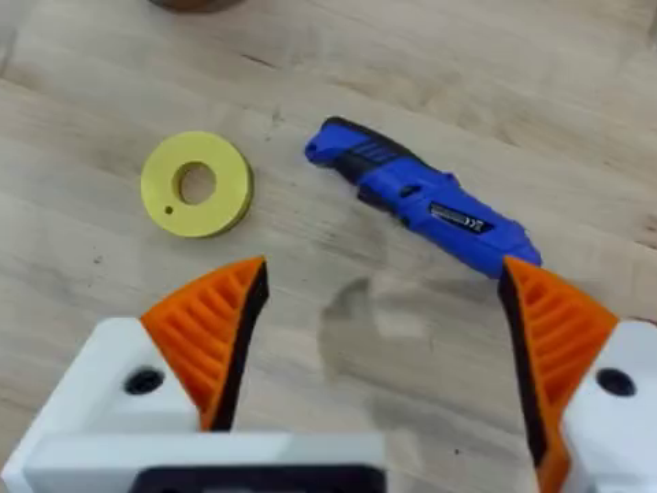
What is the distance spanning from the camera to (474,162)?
1.392ft

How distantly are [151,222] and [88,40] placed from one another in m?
0.18

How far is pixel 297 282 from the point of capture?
0.42m

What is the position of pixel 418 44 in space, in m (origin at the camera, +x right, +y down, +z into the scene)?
(0.080, -0.181, 0.440)

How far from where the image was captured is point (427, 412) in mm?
407

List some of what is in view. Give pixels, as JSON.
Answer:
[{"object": "screwdriver", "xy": [422, 212]}]

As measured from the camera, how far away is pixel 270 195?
1.425 ft

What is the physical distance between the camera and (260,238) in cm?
43.1

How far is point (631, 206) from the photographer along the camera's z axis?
1.348ft

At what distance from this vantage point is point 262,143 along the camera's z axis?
0.44 meters

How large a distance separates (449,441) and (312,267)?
182 millimetres

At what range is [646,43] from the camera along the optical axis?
0.43m

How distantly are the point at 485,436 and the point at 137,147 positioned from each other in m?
0.38

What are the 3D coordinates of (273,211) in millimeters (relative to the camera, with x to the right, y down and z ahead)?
(-47, -30, 433)

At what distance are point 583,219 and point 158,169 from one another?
362mm
